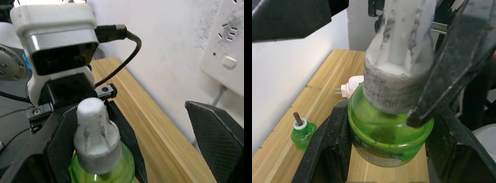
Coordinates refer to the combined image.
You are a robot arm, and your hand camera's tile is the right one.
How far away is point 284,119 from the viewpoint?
0.291m

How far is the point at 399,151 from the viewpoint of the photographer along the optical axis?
6.1 centimetres

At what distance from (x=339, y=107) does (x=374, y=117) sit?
23 mm

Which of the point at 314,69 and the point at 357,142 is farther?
the point at 314,69

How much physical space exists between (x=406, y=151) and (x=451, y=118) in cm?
2.6

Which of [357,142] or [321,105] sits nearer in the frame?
[357,142]

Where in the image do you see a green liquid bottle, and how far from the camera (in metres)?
(389, 133), 0.059 metres

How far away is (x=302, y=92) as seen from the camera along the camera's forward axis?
352 mm

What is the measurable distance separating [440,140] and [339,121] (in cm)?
4.5

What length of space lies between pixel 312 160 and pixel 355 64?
0.416m

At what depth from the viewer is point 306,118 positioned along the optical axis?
0.295 meters

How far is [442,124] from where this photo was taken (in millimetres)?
65

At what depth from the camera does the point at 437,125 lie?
69 mm

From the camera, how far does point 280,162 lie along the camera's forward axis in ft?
0.757

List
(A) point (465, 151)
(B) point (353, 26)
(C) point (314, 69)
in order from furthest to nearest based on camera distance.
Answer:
(B) point (353, 26), (C) point (314, 69), (A) point (465, 151)

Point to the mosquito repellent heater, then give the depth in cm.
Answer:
(351, 84), 33.9 cm

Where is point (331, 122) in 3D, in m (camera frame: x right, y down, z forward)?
(-0.019, 0.014, 0.066)

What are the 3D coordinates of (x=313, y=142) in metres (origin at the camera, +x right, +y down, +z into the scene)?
(-0.025, 0.021, 0.061)

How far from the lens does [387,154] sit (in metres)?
0.062
